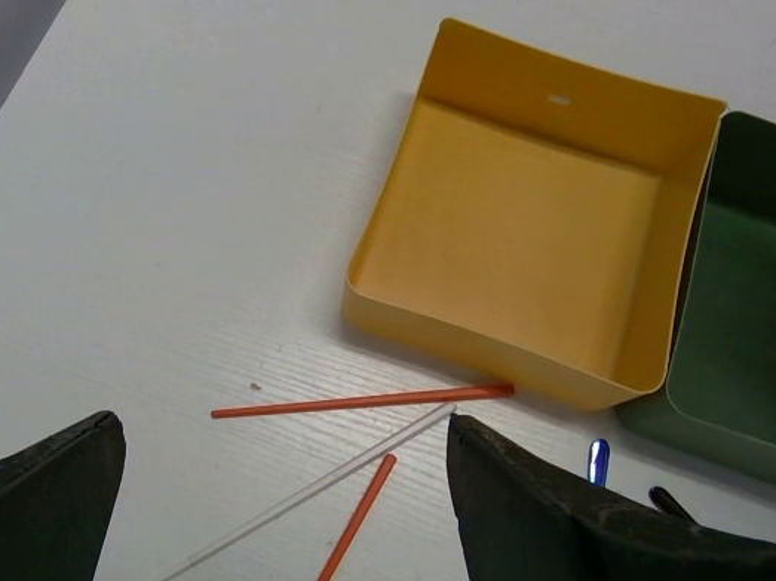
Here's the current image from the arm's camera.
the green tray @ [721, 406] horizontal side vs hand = right
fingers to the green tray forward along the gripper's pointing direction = 12.9 centimeters
